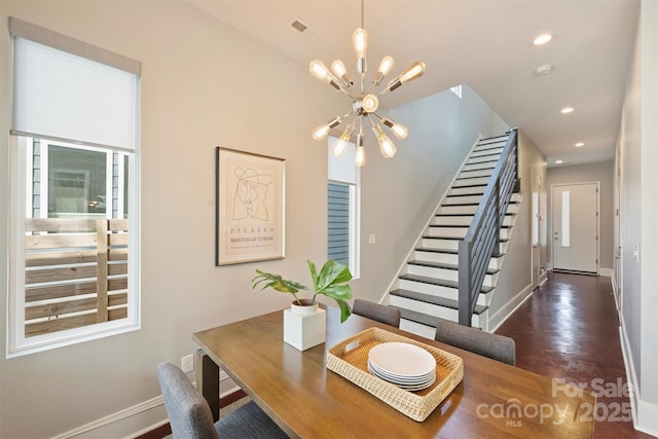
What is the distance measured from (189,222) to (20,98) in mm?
1020

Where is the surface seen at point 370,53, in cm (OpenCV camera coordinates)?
(36, -143, 243)

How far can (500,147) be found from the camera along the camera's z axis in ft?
18.9

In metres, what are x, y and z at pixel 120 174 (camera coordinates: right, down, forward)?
(-1.31, -0.28, 1.77)

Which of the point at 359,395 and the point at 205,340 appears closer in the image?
the point at 359,395

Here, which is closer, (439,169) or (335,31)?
(335,31)

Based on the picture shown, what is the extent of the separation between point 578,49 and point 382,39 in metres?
1.78

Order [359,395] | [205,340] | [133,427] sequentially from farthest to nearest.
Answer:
[133,427] > [205,340] > [359,395]

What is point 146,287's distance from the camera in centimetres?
179

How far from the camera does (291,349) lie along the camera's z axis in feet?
4.58

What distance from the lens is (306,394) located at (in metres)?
1.04

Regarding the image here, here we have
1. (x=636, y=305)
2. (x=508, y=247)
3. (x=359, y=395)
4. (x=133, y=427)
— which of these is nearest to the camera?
(x=359, y=395)

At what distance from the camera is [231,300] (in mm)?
2201

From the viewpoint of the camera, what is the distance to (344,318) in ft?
4.33

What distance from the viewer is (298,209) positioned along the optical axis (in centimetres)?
267

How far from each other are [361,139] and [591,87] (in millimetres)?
3321

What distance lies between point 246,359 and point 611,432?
247 cm

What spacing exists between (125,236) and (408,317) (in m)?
2.86

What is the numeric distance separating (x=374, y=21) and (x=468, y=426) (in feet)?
7.83

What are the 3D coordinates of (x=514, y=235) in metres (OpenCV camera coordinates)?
(2.79, 0.25, 4.24)

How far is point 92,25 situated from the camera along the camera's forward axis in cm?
160

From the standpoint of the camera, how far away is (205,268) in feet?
6.73
